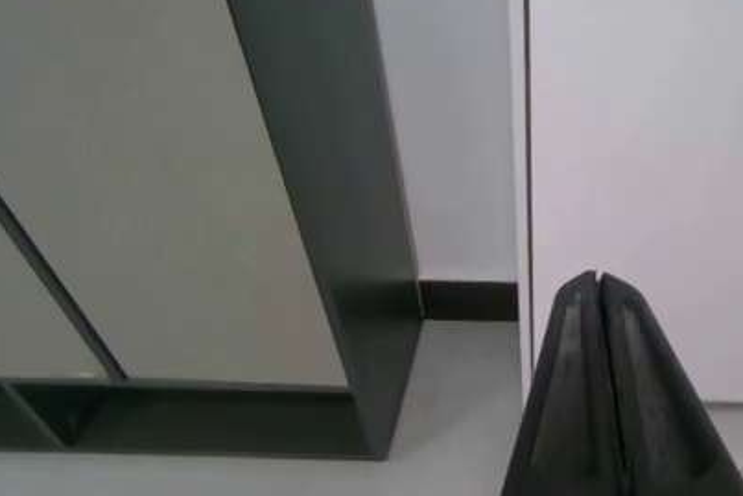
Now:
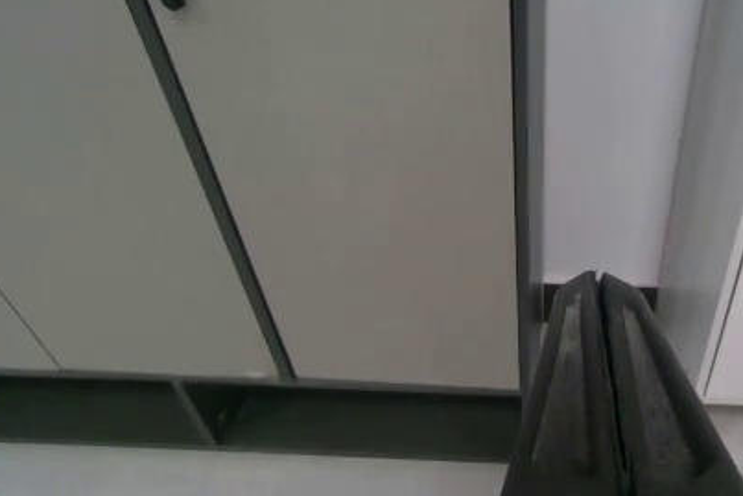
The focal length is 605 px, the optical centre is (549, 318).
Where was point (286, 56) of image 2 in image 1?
[19, 53]
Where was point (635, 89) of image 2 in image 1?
[474, 84]
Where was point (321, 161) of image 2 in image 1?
[87, 160]
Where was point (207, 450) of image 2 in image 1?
[62, 453]
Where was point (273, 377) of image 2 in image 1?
[103, 377]
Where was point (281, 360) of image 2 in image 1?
[106, 361]
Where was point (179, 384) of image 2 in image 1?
[10, 386]
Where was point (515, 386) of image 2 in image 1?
[343, 382]
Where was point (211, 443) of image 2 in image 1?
[59, 446]
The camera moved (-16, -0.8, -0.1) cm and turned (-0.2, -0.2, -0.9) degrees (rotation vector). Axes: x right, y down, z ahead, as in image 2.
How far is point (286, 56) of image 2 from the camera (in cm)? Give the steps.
Same point in image 1: (19, 53)
Lens distortion: small
Without the rotation = (19, 53) rotated by (0.2, 0.2, 0.9) degrees = (26, 43)
Parallax in x = 26 - 286 = -260 px
Pixels from centre = 26 - 549 = -523 px
Depth = (focal length · move right - pixels from centre · move ahead) / parallax = (605 · (-16) - (-523) · (-0.1)) / (-260) = (-9680 - 52.3) / (-260) = -9732.3 / (-260) = 37.4 cm
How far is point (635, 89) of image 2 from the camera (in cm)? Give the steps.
Same point in image 1: (474, 84)
Lens distortion: small
Without the rotation = (474, 84) rotated by (0.2, 0.2, 0.9) degrees = (480, 81)
Parallax in x = 480 - 635 = -155 px
Pixels from centre = 480 - 549 = -69 px
Depth = (focal length · move right - pixels from centre · move ahead) / parallax = (605 · (-16) - (-69) · (-0.1)) / (-155) = (-9680 - 6.9) / (-155) = -9686.9 / (-155) = 62.5 cm
